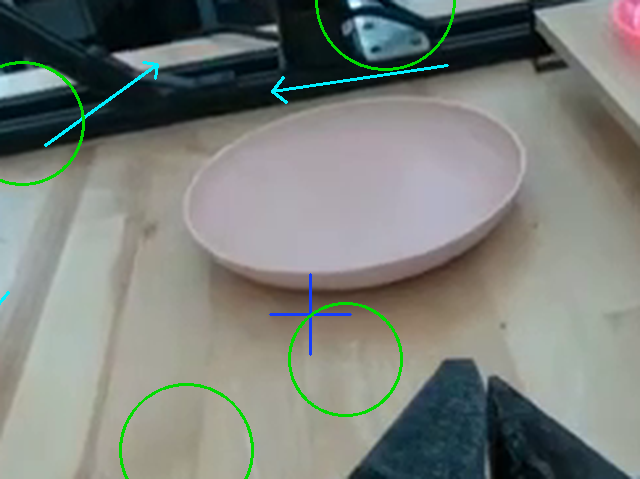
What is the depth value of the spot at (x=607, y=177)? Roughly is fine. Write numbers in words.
forty-eight centimetres
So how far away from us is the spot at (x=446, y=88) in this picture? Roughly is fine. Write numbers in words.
sixty-two centimetres
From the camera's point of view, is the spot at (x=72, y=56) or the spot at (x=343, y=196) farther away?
the spot at (x=72, y=56)
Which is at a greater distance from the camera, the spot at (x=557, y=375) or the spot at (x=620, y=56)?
the spot at (x=620, y=56)
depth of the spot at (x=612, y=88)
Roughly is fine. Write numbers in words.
forty-eight centimetres
